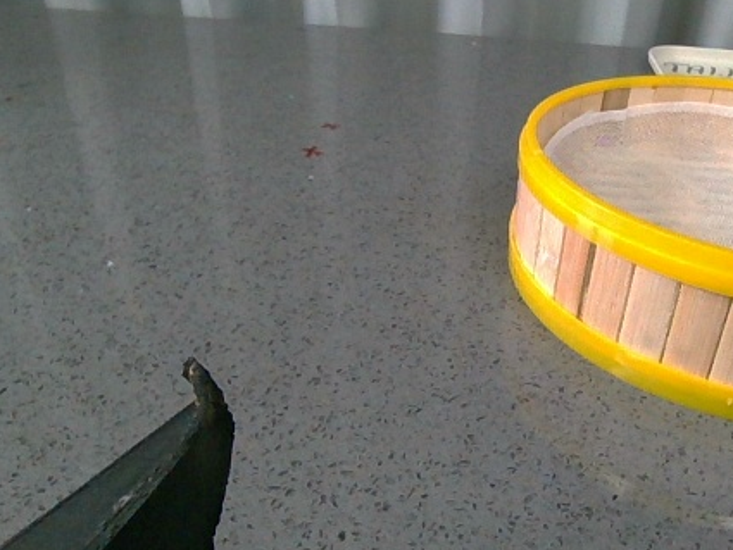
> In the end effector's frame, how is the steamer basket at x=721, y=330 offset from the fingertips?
3.4 inches right, 2.7 inches down, 4.7 inches forward.
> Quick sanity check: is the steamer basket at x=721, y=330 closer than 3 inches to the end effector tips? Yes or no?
No.
